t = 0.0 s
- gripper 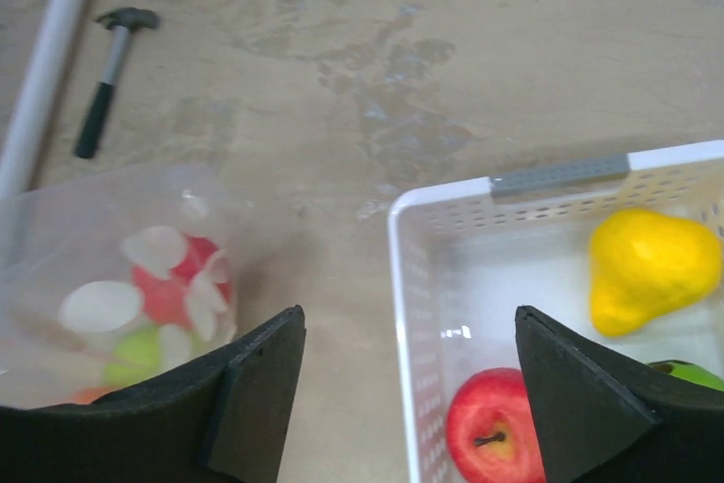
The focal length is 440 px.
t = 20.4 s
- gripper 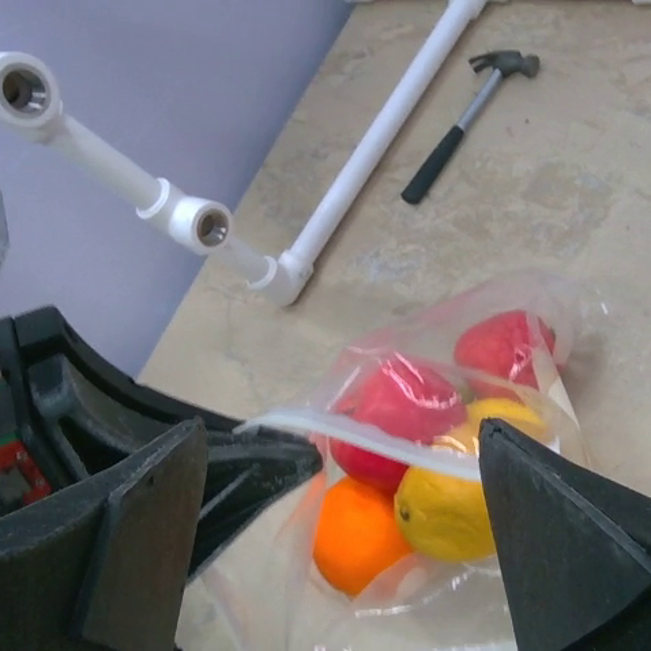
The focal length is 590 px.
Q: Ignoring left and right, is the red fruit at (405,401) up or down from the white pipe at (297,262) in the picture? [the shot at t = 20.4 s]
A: Down
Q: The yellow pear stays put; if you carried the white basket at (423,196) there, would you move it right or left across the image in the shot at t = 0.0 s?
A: Right
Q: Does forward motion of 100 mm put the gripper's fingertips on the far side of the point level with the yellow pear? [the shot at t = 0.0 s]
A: Yes
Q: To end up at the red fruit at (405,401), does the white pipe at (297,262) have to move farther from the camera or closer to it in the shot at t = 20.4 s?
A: Closer
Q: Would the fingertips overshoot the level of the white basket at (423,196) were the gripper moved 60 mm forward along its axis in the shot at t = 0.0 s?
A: No
